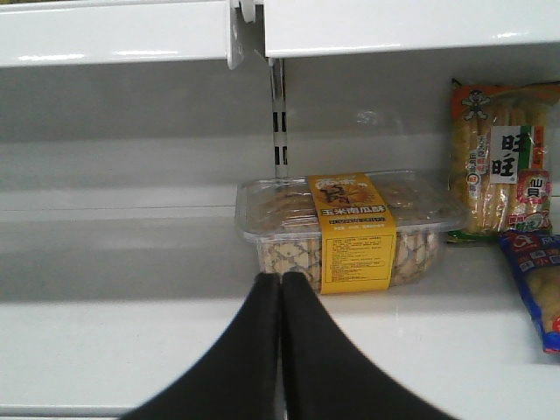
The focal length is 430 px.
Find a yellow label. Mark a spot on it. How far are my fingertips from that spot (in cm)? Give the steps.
Where the fingertips would meet: pixel (279, 304), depth ≈ 12.0 cm
Yellow label: pixel (359, 227), depth ≈ 41.8 cm
Forward = object depth − fingertip depth = 41.8 − 12.0 = 29.8 cm
Right of the fingertips ≈ 7.8 cm
Down from the fingertips ≈ -0.1 cm
Total distance = √(forward² + right² + down²) = √(29.8² + 7.8² + (-0.1)²) = 30.8 cm
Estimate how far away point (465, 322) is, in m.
0.42
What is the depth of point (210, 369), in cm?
7.2
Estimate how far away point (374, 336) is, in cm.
40.9
